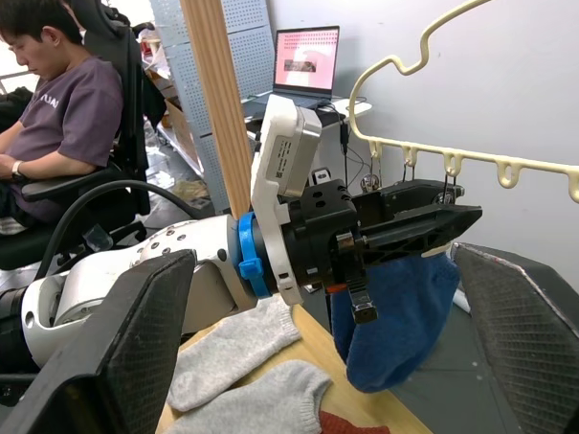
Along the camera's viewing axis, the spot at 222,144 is 53cm out.
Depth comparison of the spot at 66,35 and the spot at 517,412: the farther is the spot at 66,35.
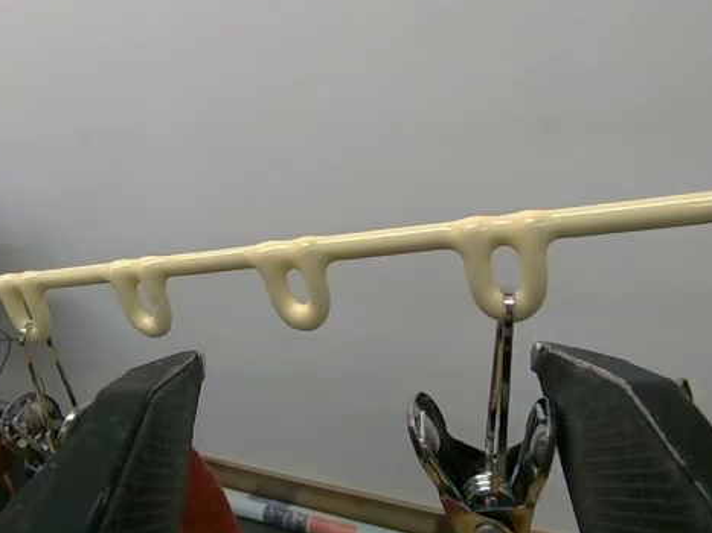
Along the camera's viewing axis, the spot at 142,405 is 7cm out.
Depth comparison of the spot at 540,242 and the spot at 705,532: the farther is the spot at 540,242.
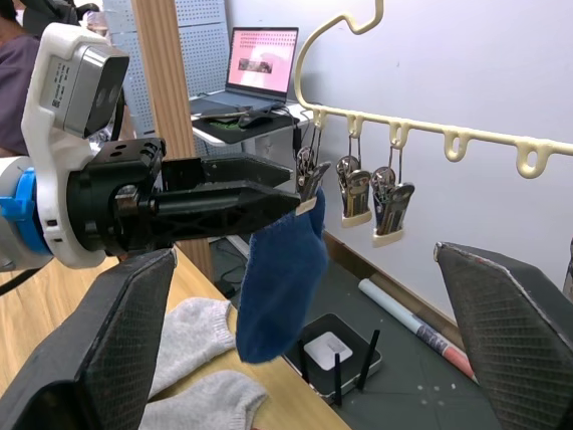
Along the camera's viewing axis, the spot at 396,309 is 130cm out.
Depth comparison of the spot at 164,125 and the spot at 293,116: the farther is the spot at 293,116.
